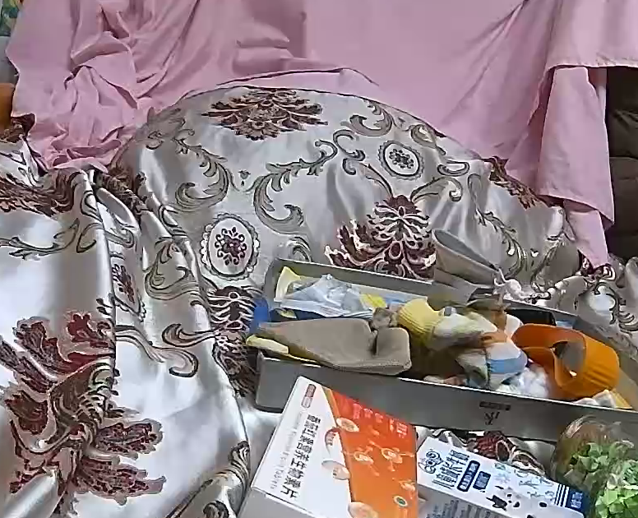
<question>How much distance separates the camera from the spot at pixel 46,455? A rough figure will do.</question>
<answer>~231 millimetres</answer>
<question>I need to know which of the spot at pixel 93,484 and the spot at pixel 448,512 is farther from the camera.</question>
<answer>the spot at pixel 448,512</answer>
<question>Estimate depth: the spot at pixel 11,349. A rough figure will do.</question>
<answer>~289 millimetres</answer>
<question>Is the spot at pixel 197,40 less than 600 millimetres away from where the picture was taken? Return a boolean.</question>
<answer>false</answer>
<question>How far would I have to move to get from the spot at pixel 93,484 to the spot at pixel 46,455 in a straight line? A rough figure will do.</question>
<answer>~39 millimetres</answer>
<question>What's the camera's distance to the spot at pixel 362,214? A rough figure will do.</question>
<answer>~743 millimetres</answer>
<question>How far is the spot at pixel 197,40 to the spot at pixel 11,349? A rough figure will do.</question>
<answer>~952 millimetres</answer>
